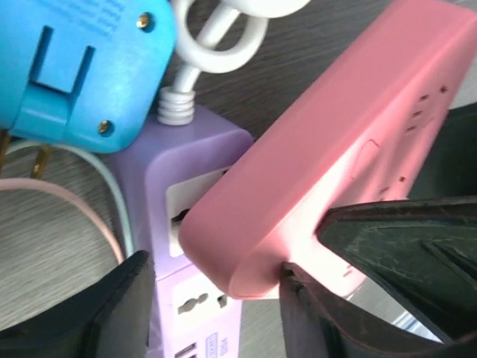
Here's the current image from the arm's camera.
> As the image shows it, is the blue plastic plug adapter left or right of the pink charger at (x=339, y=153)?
left
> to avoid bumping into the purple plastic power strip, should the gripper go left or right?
right
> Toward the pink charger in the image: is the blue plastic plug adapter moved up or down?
down
